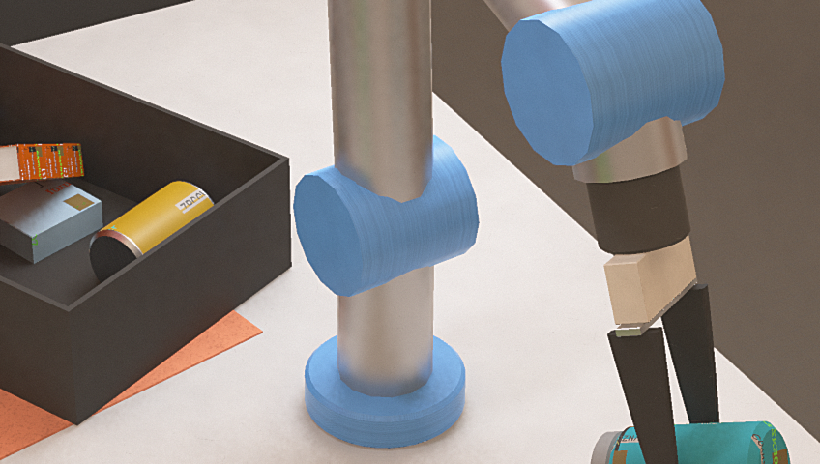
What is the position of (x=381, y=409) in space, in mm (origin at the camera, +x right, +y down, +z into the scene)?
(-24, 150, 2218)

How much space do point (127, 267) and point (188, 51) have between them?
598 millimetres

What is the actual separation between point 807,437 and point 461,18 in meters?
1.973

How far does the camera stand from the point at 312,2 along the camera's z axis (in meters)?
2.885

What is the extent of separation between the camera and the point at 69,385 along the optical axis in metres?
2.228

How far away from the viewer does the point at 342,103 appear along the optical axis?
2.094 m

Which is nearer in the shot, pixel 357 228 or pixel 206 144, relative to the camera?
pixel 357 228

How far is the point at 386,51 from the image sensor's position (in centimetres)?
205.4

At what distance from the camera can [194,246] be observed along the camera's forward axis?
2.306m

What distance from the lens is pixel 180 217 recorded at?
2.393 metres

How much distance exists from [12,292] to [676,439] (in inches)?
24.84

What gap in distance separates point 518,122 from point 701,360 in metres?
0.230

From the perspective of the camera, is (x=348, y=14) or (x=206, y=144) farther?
(x=206, y=144)

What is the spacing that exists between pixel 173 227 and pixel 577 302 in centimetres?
37.6

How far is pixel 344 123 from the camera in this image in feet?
6.896

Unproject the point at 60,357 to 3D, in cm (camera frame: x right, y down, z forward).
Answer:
(-29.5, 10.6, 221.7)

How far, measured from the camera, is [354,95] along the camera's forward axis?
2079mm

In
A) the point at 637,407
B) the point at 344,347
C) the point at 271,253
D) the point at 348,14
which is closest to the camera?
the point at 637,407

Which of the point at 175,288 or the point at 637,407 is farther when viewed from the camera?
the point at 175,288

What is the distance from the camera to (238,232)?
2356 mm

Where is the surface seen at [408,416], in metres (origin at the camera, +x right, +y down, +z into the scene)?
(-0.001, 0.155, 2.213)

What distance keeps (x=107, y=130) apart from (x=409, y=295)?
46.5 centimetres

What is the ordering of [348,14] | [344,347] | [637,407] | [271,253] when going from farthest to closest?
[271,253], [344,347], [348,14], [637,407]
